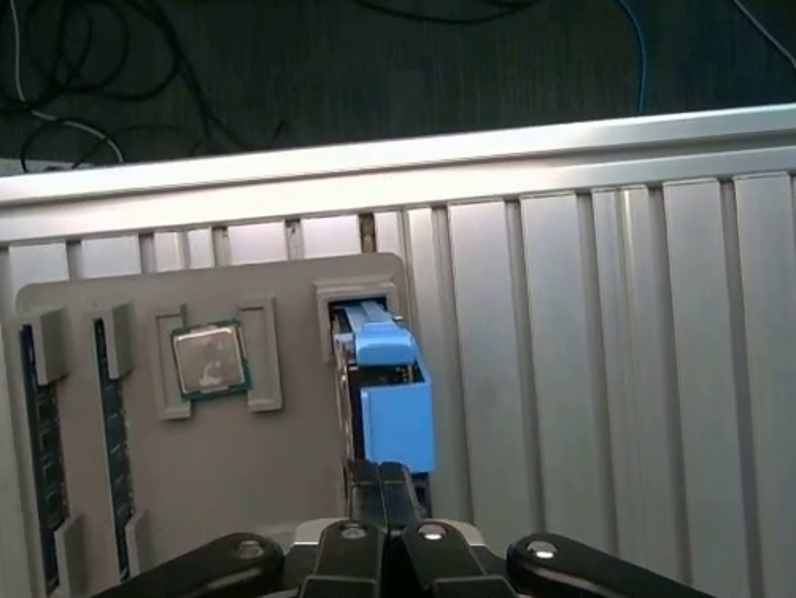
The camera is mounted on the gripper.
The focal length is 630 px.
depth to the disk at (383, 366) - 18.4 centimeters
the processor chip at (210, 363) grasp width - 3.6 centimeters
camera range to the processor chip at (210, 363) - 32.2 centimeters
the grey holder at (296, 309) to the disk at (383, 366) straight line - 15.6 centimeters
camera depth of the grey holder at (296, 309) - 33.6 centimeters
